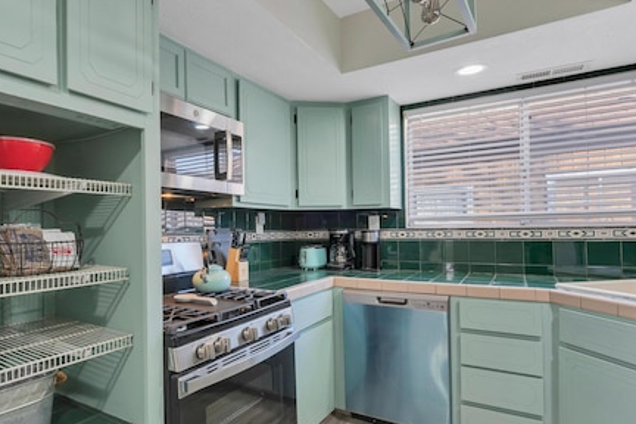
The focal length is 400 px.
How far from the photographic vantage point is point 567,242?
276 cm

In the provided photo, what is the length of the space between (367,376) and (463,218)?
132 centimetres

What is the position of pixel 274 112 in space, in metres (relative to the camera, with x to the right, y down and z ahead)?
(-0.31, -0.66, 2.66)

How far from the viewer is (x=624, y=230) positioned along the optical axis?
2622 millimetres

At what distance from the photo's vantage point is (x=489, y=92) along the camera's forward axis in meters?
2.97

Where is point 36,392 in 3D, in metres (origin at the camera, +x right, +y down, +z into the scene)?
(-0.83, 0.53, 1.06)

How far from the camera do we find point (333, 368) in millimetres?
2514

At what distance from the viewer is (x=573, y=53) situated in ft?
7.74

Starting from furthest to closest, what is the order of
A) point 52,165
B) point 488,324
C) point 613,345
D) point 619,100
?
point 619,100, point 488,324, point 613,345, point 52,165

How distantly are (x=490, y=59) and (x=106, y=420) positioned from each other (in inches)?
97.6

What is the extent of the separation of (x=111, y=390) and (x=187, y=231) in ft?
3.51

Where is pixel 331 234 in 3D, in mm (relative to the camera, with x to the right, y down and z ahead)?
(84, 180, 3146)

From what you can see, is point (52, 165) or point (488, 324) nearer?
point (52, 165)

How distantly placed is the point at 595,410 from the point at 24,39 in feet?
8.36

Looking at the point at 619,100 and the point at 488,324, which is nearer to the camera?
the point at 488,324

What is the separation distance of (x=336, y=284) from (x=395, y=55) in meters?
1.36

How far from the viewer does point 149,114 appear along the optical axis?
4.00 ft

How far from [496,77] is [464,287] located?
133 cm

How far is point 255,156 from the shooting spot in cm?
241

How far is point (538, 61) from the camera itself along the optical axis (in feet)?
7.94

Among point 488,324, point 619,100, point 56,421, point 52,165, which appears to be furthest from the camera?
point 619,100

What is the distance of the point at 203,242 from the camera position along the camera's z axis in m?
2.26

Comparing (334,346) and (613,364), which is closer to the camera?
(613,364)
